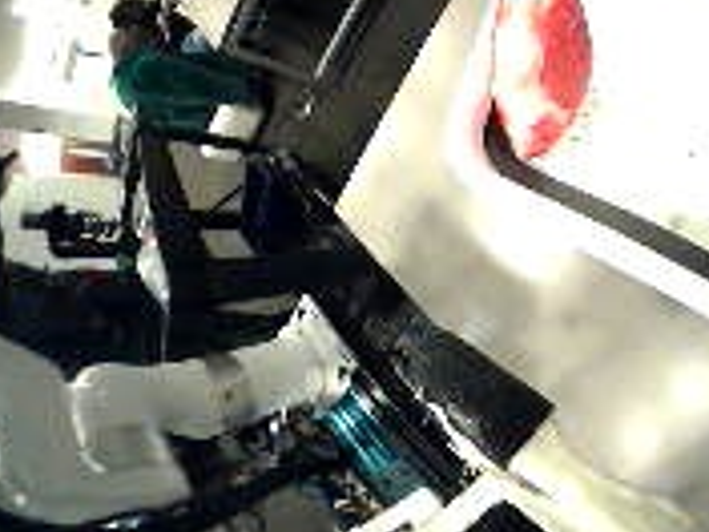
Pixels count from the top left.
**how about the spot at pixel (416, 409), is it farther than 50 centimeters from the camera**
No

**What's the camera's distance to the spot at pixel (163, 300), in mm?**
Roughly 545 millimeters

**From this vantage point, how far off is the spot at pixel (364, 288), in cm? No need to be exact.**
Roughly 96 centimeters

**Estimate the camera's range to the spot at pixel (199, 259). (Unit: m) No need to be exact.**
Roughly 0.60 meters

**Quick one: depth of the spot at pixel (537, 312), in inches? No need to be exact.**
Roughly 12 inches

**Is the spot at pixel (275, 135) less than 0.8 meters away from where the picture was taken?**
No

